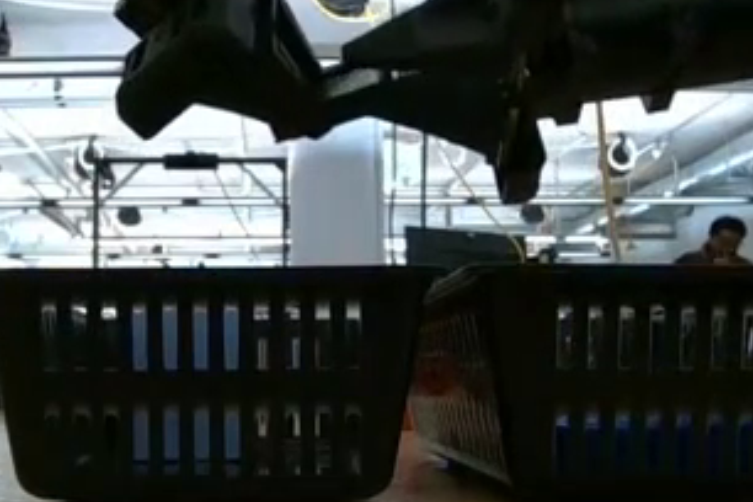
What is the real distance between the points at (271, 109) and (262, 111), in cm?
0.5
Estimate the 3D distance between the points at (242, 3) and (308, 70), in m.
0.118
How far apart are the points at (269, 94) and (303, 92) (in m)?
0.016
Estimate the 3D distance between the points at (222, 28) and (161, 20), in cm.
3.5
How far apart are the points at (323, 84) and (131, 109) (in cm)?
14.1
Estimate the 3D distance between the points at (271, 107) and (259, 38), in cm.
8.5
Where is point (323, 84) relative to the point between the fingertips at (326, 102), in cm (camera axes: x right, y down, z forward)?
0.0, -1.1, 1.0
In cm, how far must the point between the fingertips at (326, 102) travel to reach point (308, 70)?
1.9
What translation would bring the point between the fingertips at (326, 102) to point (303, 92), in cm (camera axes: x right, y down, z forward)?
-1.3, 0.3, -3.3
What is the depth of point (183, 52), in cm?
27.3
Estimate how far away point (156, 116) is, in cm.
29.1
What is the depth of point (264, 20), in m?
0.290
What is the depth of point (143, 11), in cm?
33.6
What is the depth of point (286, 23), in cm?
38.2
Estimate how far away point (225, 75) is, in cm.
27.8
